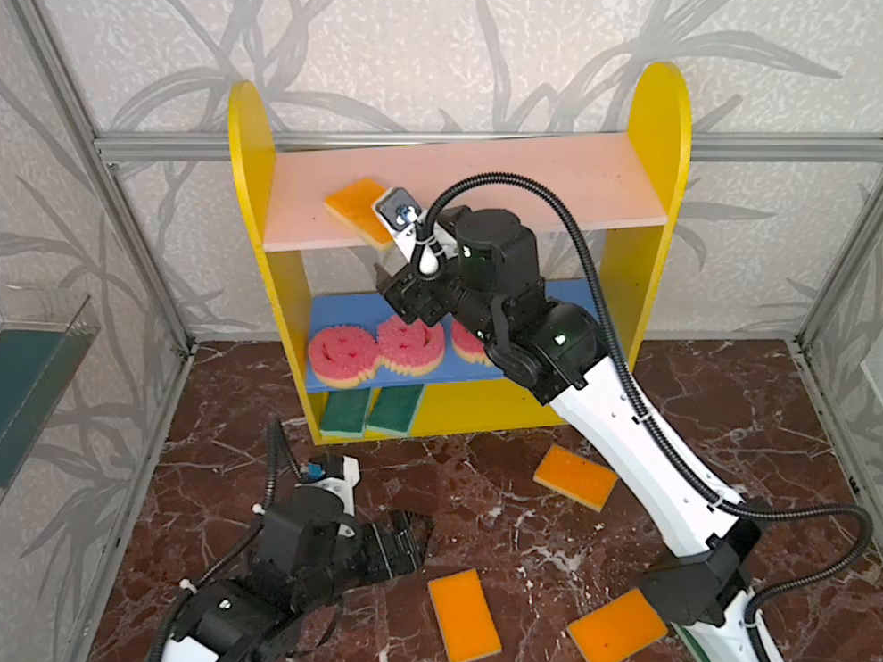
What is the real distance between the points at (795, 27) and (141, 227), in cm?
100.5
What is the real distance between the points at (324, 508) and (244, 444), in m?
0.555
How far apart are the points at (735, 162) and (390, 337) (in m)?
0.599
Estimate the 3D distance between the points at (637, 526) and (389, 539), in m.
0.452
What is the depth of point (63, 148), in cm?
92.4
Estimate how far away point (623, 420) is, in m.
0.559
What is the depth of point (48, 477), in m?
0.902
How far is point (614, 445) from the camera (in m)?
0.571
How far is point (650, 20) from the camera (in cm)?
86.0
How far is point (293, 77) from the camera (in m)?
0.908
